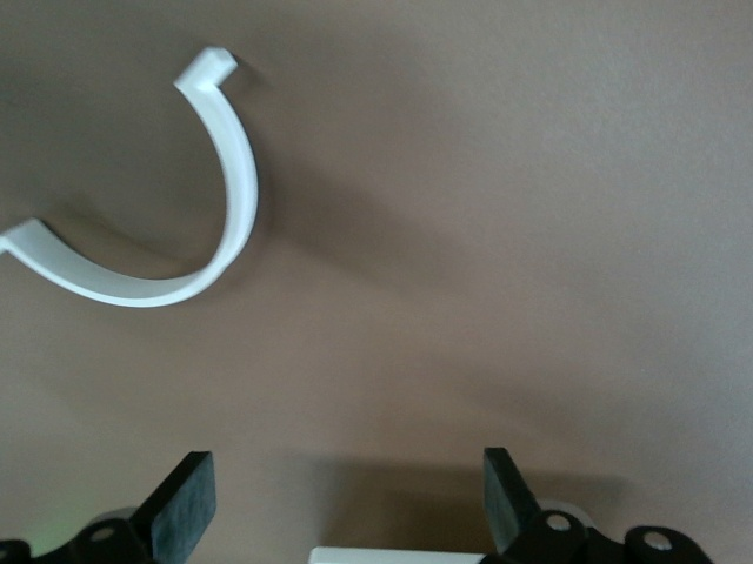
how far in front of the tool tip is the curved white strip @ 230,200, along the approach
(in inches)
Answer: Around 4.0 in forward.
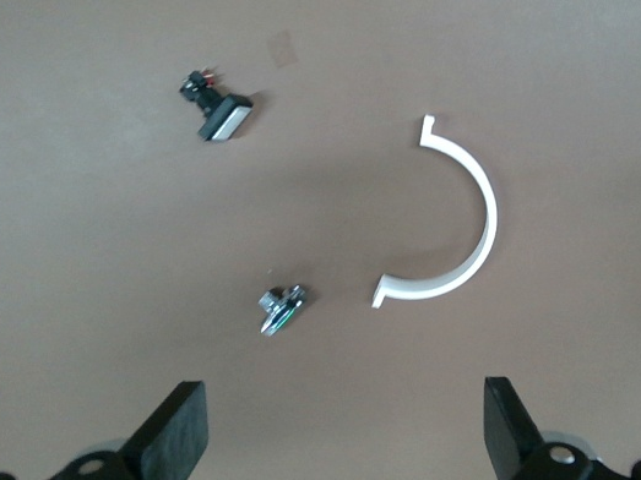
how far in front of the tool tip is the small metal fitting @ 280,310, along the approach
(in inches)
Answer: Around 12.9 in forward.
